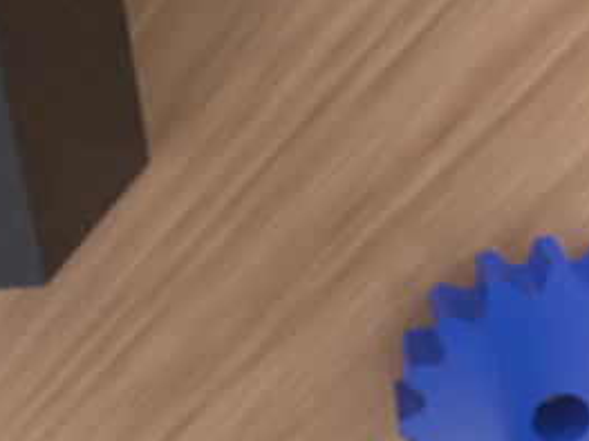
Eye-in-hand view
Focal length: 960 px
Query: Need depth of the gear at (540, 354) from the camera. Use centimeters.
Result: 15.5 cm
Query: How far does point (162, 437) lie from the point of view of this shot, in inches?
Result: 7.2 in
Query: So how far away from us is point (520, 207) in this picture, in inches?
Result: 6.5 in
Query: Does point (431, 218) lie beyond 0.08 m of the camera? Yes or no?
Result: yes
